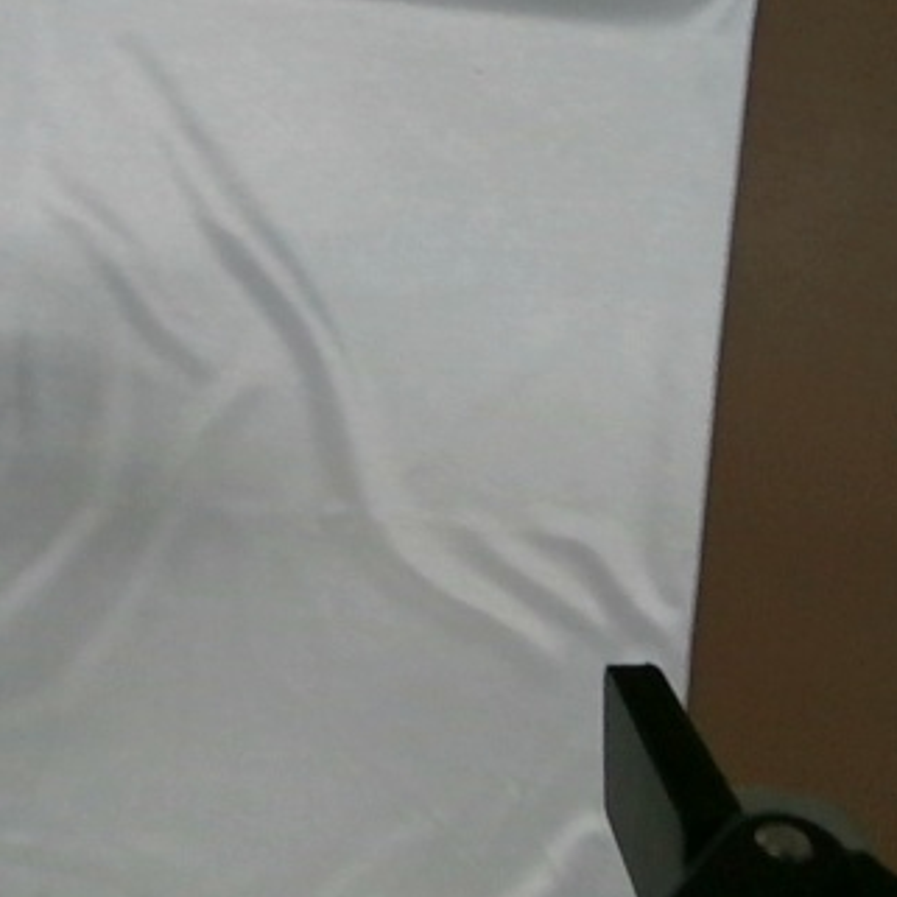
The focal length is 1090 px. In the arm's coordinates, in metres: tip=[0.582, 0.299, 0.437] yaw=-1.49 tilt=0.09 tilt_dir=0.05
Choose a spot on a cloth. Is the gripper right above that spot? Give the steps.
Cloth: at (272, 250)
Where the gripper would land: (332, 378)
Offset right in the picture ≈ -0.033 m
Offset up in the picture ≈ 0.072 m
Picture right, in the arm's axes = (cos(yaw), sin(yaw)) = (cos(-1.49), sin(-1.49)) = (0.081, -0.997)
Picture up, in the arm's axes = (-sin(yaw), cos(yaw)) = (0.997, 0.081)
Move = offset right * picture right + offset up * picture up = -0.033 * (0.081, -0.997) + 0.072 * (0.997, 0.081) = (0.069, 0.039) m
Target = tip + move = (0.582, 0.299) + (0.069, 0.039) = (0.651, 0.338) m
Length of the move = sqrt(0.069^2 + 0.039^2) = 0.079 m
Lined up (within 0.02 m)? 0.079 >= 0.02, so no
